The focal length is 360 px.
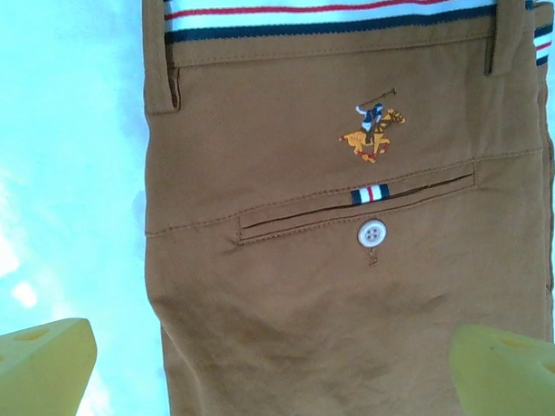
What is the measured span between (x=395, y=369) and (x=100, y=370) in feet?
0.537

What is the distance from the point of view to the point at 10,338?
77 millimetres

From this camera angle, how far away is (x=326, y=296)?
0.603ft

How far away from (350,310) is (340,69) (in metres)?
0.122

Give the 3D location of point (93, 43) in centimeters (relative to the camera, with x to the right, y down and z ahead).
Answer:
(-8.3, -7.4, 15.7)

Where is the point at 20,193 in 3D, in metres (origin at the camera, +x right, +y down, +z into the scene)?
(-0.118, -0.007, 0.158)

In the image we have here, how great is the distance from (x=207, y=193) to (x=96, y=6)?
0.316ft

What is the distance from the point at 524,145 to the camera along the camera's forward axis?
0.195 m

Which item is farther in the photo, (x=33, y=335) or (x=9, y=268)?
(x=9, y=268)

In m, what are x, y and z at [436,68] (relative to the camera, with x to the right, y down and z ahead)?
(0.076, -0.067, 0.171)

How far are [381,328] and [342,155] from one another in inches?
3.99

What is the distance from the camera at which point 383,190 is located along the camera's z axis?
0.580ft

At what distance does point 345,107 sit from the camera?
16.4cm

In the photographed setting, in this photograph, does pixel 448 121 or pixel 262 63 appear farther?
pixel 448 121

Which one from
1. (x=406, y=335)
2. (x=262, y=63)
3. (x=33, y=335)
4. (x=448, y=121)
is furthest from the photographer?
(x=406, y=335)

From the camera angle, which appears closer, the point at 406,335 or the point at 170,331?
the point at 170,331

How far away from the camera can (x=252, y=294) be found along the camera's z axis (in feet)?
0.566

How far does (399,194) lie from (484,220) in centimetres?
6.4

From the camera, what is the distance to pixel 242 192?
161 millimetres

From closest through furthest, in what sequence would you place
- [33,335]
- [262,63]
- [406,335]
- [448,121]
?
[33,335]
[262,63]
[448,121]
[406,335]

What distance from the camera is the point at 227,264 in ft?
0.547

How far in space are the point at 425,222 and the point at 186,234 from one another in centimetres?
12.4

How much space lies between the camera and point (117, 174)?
168 millimetres
